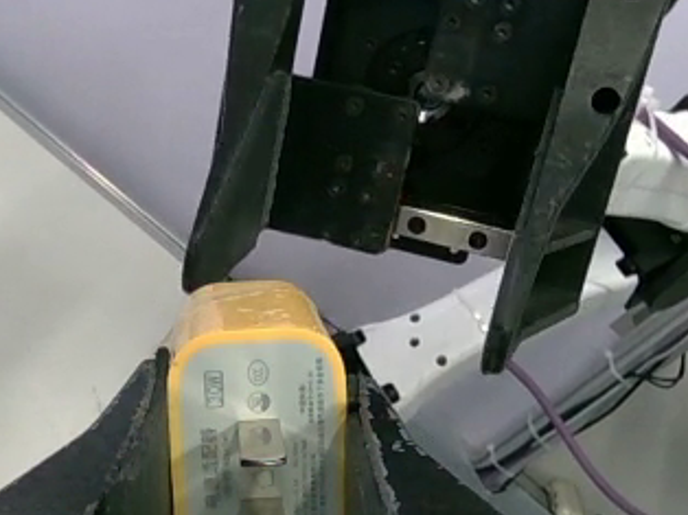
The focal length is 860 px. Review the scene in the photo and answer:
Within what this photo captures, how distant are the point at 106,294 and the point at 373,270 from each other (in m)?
0.29

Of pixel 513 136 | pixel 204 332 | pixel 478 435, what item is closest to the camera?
pixel 204 332

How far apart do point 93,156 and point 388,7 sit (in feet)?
2.19

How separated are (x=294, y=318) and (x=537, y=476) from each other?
92.8 cm

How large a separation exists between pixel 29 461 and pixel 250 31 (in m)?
0.39

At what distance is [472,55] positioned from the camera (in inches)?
10.03

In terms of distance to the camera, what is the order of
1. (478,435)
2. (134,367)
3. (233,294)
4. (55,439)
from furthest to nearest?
(478,435)
(134,367)
(55,439)
(233,294)

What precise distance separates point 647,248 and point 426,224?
1.127ft

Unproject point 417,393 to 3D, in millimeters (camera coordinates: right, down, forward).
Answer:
(49, 91, 575)

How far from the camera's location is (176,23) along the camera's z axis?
810 mm

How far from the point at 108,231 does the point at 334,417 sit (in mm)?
670

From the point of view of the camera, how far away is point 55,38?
0.83 m

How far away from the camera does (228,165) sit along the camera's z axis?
0.21 metres

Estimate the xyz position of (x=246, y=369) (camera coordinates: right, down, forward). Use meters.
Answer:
(-0.015, 0.017, 0.127)

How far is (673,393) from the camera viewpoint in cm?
98.4

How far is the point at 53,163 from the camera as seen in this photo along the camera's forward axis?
0.78 meters

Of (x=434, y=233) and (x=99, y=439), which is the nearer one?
(x=99, y=439)

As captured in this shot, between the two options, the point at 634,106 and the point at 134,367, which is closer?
the point at 634,106

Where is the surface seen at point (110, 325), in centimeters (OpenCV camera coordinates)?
(-18.7, 5.5, 67.7)

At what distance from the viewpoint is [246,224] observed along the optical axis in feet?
0.71

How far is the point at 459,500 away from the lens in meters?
0.09

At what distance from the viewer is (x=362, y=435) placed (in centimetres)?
11.9

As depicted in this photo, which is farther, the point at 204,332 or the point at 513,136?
the point at 513,136
